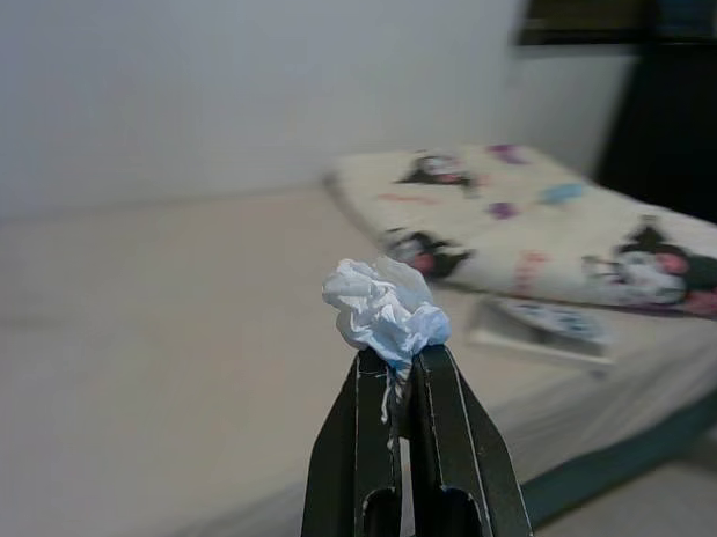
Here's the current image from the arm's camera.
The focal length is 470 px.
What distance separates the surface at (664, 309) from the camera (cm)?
80.1 centimeters

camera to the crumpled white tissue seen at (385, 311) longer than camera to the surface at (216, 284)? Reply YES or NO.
NO

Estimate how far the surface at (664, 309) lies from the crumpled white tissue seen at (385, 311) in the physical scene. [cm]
87.5 centimeters

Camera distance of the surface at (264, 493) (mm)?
503 millimeters

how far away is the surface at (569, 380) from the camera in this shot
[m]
0.672 meters

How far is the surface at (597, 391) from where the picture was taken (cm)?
68.9 centimeters

